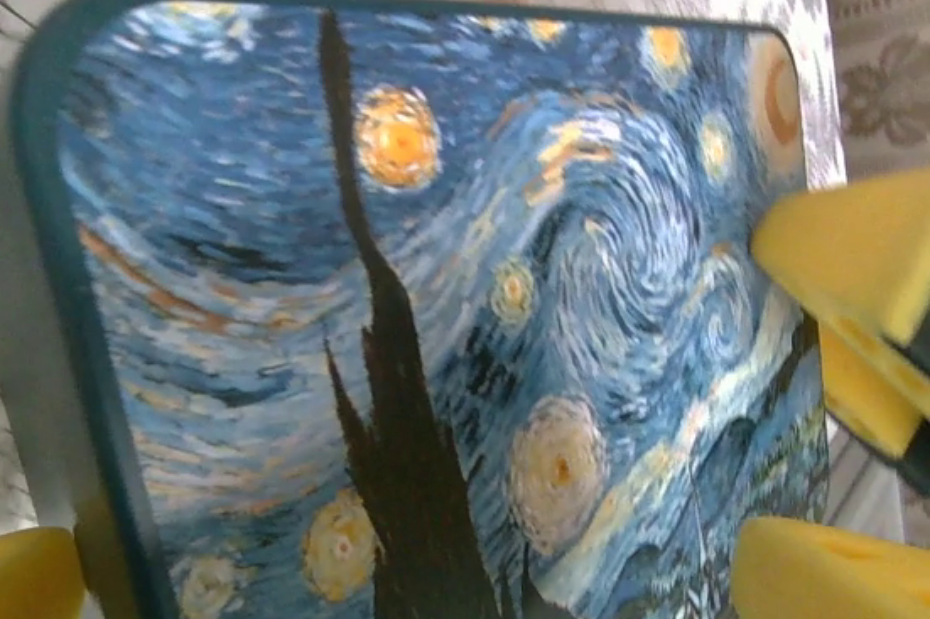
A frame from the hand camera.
Q1. Move the jaws to point at the lid located at (407, 329): how far each way (millimetres)?
A1. left 0 mm and up 33 mm

